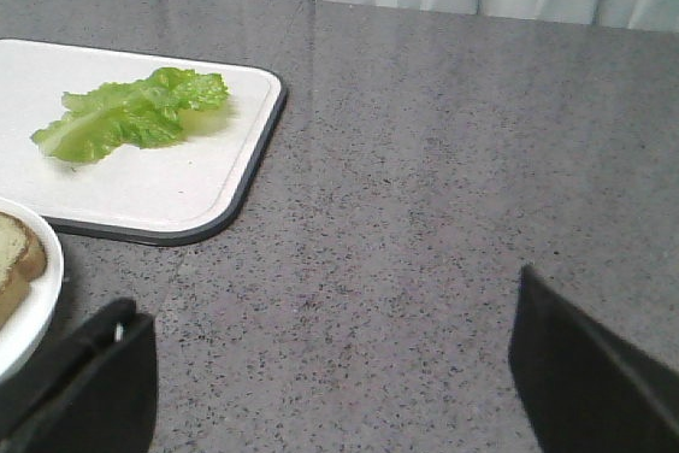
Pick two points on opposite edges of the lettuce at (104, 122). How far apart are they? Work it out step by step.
Physical size ≈ 14.8 cm
Opposite edges: (34, 141), (226, 90)
Size in the image = √((226 − 34)² + (141 − 90)²) = 199 px
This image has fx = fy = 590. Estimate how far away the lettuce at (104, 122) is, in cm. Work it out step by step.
Distance = focal length × physical size ÷ size in the image = 590 × 14.8 ÷ 199 = 43.9 cm
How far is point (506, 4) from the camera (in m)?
0.714
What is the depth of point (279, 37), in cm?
64.2
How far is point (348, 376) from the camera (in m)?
0.309
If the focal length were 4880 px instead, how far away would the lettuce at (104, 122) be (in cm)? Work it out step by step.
Distance = focal length × physical size ÷ size in the image = 4880 × 14.8 ÷ 199 = 362.9 cm
